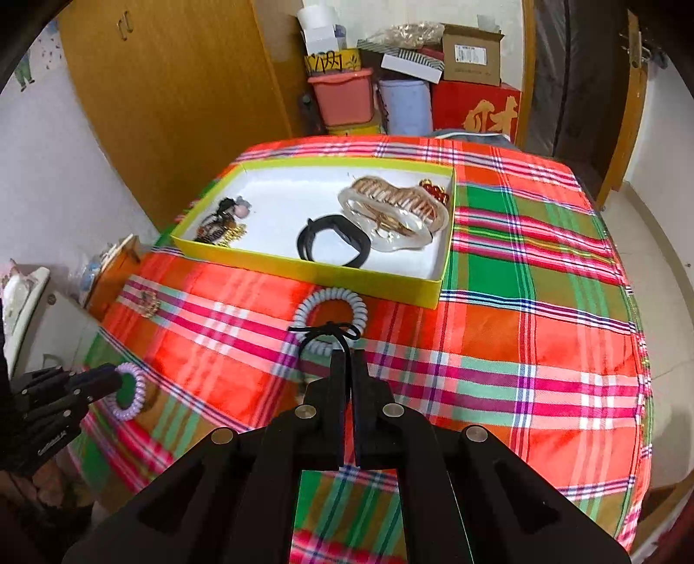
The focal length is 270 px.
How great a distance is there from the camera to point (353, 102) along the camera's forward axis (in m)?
0.77

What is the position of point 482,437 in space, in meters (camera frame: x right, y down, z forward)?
(0.040, 0.043, 0.062)

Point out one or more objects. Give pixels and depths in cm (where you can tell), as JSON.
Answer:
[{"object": "white spiral hair tie", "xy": [329, 313]}, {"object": "yellow box", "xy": [312, 270], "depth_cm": 19.9}, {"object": "black band", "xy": [334, 241]}]

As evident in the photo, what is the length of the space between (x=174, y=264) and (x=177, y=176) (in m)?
0.78

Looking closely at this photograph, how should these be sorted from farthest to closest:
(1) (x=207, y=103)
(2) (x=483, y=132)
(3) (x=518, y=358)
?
(2) (x=483, y=132)
(1) (x=207, y=103)
(3) (x=518, y=358)

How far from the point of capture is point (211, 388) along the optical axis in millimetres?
177

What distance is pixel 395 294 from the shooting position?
0.19 m

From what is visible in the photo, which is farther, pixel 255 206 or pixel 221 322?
pixel 255 206

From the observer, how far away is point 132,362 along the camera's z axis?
201 mm

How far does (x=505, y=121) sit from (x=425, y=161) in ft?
3.12

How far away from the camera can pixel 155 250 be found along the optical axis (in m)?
0.30

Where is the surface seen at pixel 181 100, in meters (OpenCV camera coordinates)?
(-0.502, -0.581, 0.542)

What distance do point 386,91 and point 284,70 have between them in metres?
0.39

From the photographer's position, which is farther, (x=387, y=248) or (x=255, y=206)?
(x=255, y=206)

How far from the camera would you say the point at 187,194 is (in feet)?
2.85

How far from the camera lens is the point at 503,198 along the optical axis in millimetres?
247

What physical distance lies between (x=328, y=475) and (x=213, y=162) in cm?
93.5

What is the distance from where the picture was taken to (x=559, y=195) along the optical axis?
0.24 m
